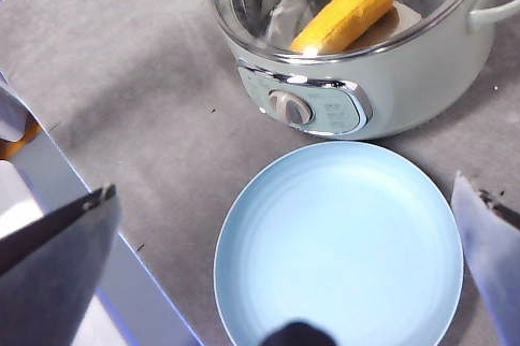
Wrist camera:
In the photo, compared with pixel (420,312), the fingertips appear higher.
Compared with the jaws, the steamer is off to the right.
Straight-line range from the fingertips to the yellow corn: 33.3 centimetres.
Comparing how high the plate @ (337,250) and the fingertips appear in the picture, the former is lower.
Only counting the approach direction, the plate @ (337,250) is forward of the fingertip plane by 21.7 centimetres.
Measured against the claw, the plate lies right.
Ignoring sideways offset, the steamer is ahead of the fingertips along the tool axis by 24.8 centimetres.
